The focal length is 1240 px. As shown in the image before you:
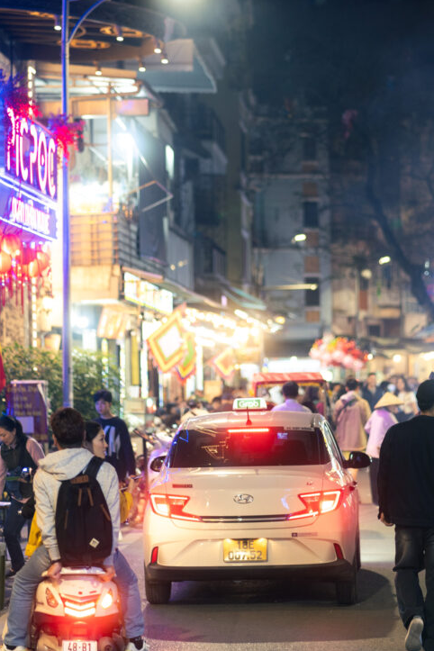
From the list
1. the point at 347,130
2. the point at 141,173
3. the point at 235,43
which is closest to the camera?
the point at 141,173

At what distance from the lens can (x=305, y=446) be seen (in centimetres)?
1111

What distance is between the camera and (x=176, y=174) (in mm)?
42809

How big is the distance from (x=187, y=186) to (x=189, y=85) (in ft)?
38.2

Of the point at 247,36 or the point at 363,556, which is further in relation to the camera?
the point at 247,36

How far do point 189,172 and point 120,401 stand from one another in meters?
20.8

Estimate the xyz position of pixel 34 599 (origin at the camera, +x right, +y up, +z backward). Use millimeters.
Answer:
(-1121, -1681, -7741)

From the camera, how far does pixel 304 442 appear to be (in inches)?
438

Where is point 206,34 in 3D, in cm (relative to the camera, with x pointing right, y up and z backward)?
(-43, 1188, -5032)

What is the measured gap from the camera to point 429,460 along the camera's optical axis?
339 inches

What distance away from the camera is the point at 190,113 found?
48.5m

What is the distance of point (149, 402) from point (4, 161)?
1879 centimetres

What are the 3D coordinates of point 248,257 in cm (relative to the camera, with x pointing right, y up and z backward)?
(172, 364, -6689)

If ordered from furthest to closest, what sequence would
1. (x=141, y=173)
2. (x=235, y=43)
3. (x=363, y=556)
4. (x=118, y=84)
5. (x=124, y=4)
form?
(x=235, y=43), (x=141, y=173), (x=118, y=84), (x=124, y=4), (x=363, y=556)

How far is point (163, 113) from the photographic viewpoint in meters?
38.5

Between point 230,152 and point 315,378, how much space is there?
133 feet

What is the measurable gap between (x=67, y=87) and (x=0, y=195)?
391 cm

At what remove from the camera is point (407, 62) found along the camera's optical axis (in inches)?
2356

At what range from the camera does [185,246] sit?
44973 millimetres

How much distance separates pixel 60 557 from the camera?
7557 mm

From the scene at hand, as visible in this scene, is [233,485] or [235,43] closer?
[233,485]

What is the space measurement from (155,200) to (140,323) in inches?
140
